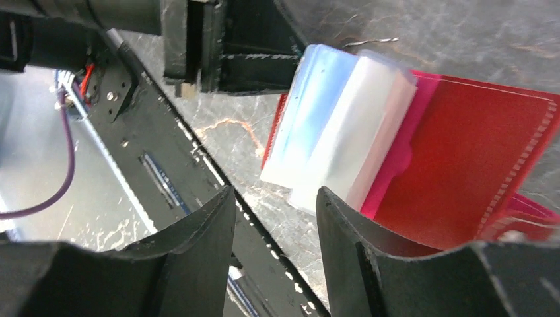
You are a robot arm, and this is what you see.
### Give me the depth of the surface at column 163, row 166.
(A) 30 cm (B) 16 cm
A

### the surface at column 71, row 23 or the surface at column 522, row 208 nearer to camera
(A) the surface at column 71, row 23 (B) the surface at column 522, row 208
B

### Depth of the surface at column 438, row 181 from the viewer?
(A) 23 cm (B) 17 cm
B

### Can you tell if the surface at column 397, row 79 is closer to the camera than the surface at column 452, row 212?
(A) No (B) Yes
B

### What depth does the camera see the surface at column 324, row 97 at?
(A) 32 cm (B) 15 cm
B

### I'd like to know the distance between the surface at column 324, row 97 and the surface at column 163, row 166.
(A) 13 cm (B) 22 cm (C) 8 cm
B

